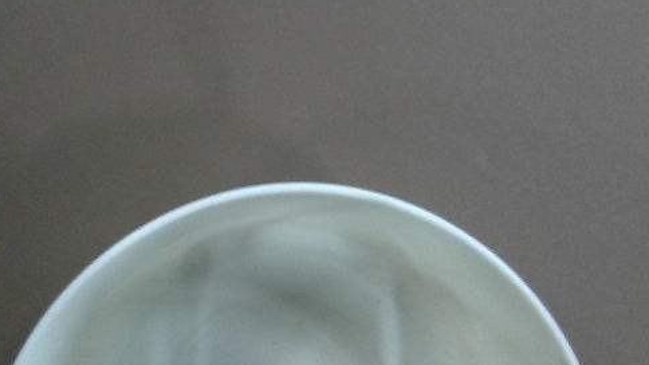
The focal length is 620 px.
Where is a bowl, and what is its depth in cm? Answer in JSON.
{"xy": [177, 350], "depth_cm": 15.8}
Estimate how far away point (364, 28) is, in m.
0.172
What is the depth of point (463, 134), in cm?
17.2
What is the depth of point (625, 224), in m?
0.174
